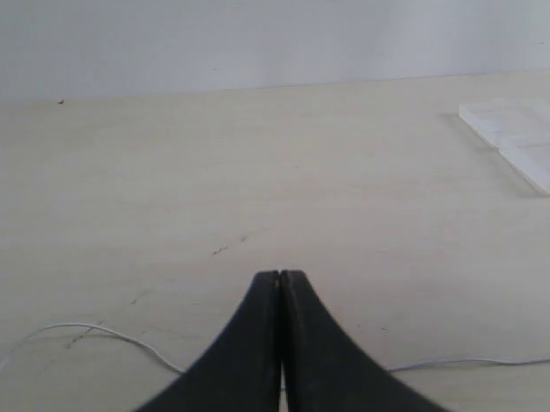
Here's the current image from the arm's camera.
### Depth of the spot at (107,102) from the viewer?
Close to 63.0 centimetres.

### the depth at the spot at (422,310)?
I'd say 32.6 centimetres.

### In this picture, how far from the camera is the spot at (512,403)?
I'd estimate 27.1 centimetres.

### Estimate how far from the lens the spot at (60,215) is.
Close to 42.5 centimetres.

